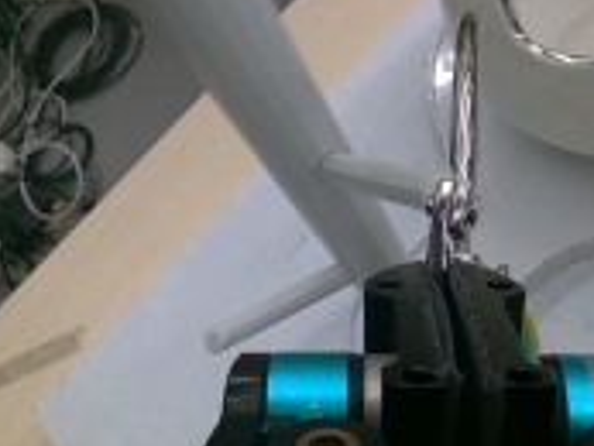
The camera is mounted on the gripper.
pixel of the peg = (375, 176)
